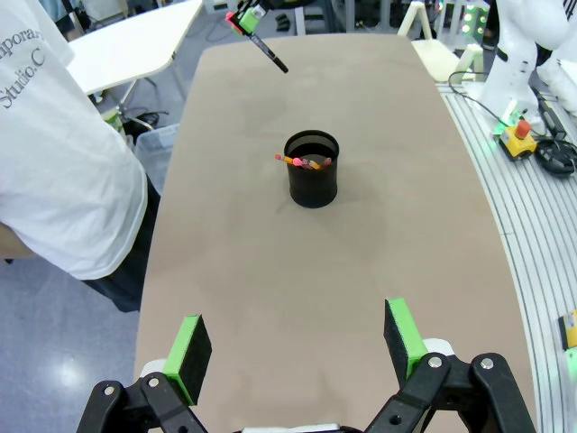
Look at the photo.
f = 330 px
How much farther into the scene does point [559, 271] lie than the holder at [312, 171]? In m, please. 0.11 m
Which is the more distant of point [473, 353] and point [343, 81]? point [343, 81]
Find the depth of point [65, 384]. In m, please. 1.26 m
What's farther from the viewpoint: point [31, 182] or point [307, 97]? point [307, 97]
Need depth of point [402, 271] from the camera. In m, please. 0.47 m
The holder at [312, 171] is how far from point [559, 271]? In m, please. 0.62 m
